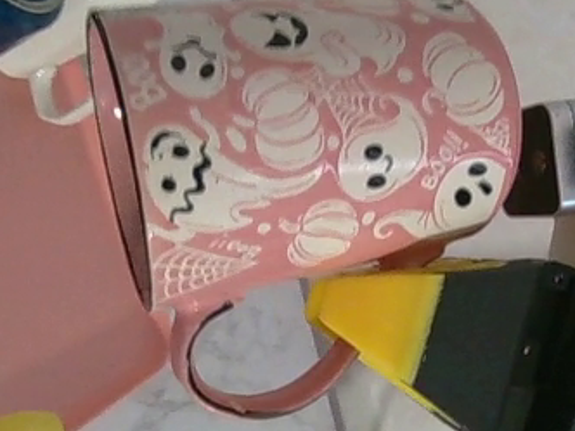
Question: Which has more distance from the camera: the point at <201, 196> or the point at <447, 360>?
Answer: the point at <447, 360>

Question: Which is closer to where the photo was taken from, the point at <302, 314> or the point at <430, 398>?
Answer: the point at <430, 398>

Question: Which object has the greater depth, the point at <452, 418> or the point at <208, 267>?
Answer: the point at <452, 418>

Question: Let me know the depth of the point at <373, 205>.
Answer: roughly 0.178 m

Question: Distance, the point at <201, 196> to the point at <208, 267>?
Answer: roughly 0.022 m

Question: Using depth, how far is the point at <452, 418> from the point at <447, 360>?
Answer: roughly 0.018 m

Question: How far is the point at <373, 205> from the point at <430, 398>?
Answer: roughly 0.067 m

